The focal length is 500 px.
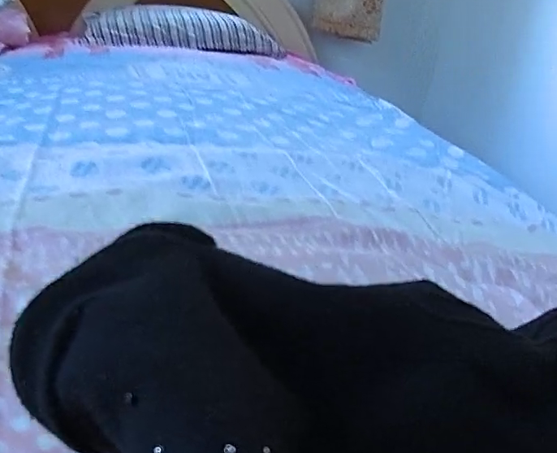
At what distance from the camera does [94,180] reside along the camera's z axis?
0.46m

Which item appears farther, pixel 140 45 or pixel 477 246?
pixel 140 45

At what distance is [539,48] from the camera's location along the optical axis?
1683 mm

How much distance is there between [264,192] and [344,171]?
6.27 inches

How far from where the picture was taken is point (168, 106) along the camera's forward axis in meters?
0.76

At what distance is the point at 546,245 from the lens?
57.3 cm

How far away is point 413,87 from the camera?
2.22 m

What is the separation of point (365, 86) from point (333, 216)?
181.0 centimetres

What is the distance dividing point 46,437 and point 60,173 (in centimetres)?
33.1

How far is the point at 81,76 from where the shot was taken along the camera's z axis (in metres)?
0.92

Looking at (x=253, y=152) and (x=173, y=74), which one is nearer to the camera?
(x=253, y=152)

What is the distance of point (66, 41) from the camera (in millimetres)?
1329

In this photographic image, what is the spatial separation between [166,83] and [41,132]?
0.39 m

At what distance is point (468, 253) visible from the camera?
0.48 metres

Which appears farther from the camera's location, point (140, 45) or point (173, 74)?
point (140, 45)

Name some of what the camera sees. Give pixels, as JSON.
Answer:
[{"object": "black pants", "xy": [420, 410]}]

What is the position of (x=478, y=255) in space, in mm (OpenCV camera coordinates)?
(206, 22, 486)

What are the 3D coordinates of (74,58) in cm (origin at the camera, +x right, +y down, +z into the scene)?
(-46.9, -42.4, 108.1)
